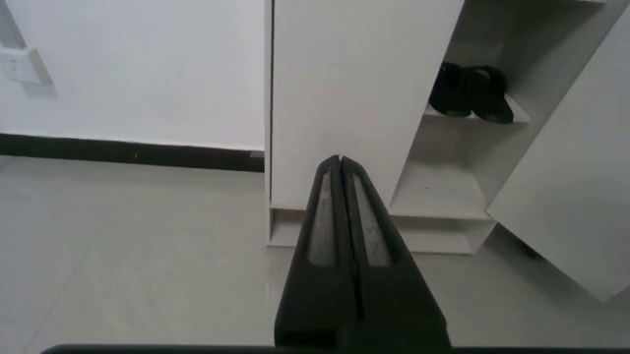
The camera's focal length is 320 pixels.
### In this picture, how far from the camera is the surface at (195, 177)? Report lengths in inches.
29.8 in

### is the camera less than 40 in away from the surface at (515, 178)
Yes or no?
yes

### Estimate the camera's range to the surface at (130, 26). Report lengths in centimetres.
58.2 cm

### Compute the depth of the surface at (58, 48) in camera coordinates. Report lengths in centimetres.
60.7 cm

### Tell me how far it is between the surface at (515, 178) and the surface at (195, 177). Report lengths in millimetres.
651 mm

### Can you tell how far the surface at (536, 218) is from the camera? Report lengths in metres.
0.530 m

